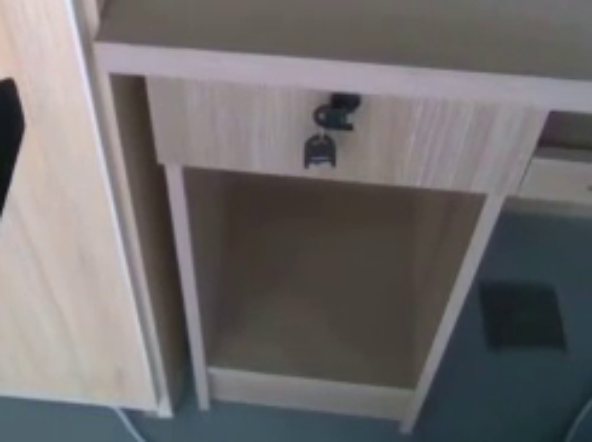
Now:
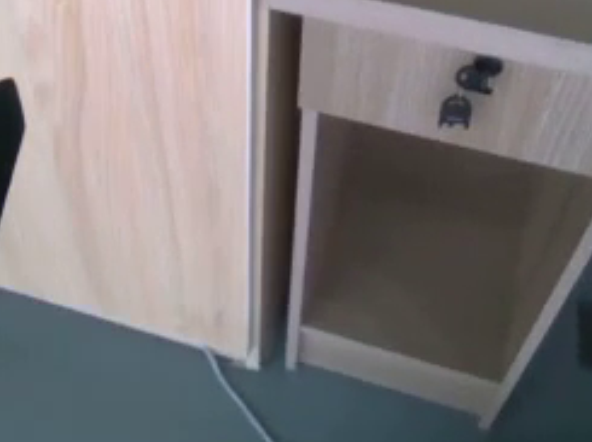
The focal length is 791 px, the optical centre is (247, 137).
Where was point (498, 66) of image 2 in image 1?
[356, 101]
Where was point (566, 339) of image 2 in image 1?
[471, 327]
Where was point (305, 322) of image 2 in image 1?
[211, 364]
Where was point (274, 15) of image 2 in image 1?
[113, 78]
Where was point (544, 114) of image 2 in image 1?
[410, 141]
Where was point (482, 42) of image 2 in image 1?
[335, 80]
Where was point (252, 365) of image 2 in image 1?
[164, 414]
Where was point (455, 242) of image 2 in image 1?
[351, 251]
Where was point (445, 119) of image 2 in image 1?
[311, 159]
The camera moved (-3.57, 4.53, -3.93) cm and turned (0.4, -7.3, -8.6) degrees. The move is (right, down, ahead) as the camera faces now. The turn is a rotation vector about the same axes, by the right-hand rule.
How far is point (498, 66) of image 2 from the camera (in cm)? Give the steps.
Same point in image 1: (356, 101)
Lens distortion: small
Corrected for the turn = (356, 101) rotated by (-0.4, 7.3, 8.6) degrees = (465, 130)
Shift in y = 130 - 66 = 64 px
Pixels from centre = 130 - 137 = -7 px
Depth = (focal length · move down - pixels from centre · move ahead) / shift = (791 · 4.53 - (-7) · (-3.93)) / 64 = (3583.23 - 27.51) / 64 = 3555.72 / 64 = 55.6 cm
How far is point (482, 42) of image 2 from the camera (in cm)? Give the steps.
Same point in image 1: (335, 80)
Lens distortion: small
Corrected for the turn = (335, 80) rotated by (-0.4, 7.3, 8.6) degrees = (446, 106)
Shift in y = 106 - 42 = 64 px
Pixels from centre = 106 - 137 = -31 px
Depth = (focal length · move down - pixels from centre · move ahead) / shift = (791 · 4.53 - (-31) · (-3.93)) / 64 = (3583.23 - 121.83) / 64 = 3461.4 / 64 = 54.1 cm
